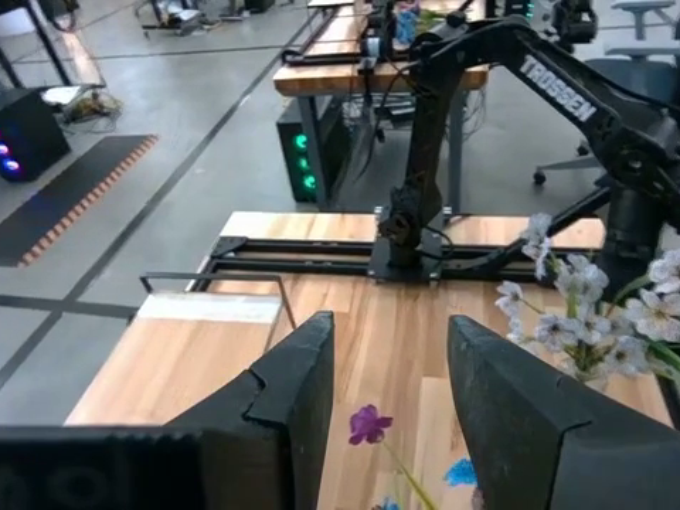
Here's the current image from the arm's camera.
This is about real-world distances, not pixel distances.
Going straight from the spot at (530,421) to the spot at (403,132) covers 294cm.
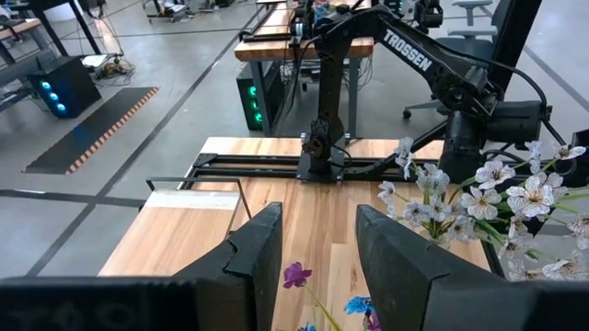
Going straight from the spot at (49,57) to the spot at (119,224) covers 236cm.
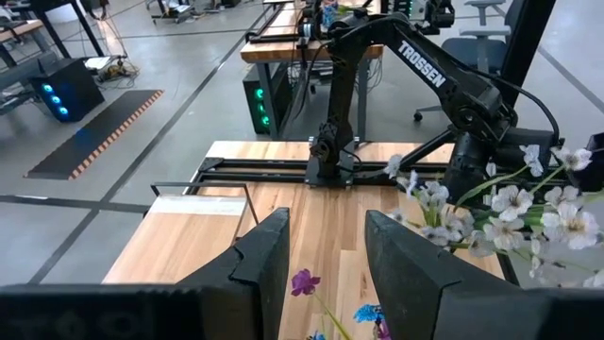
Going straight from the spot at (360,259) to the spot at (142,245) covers 42cm.
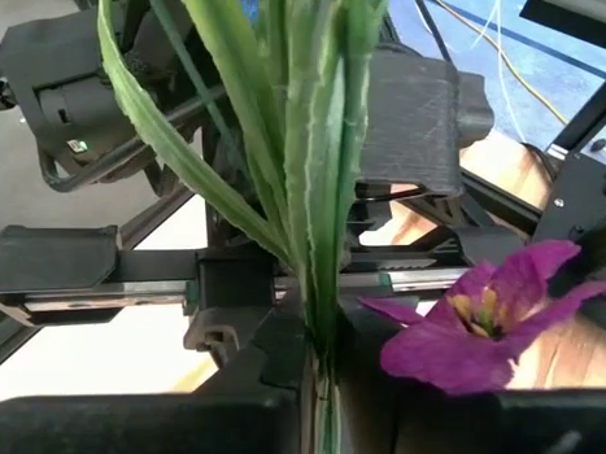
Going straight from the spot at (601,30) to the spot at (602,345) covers 51cm.
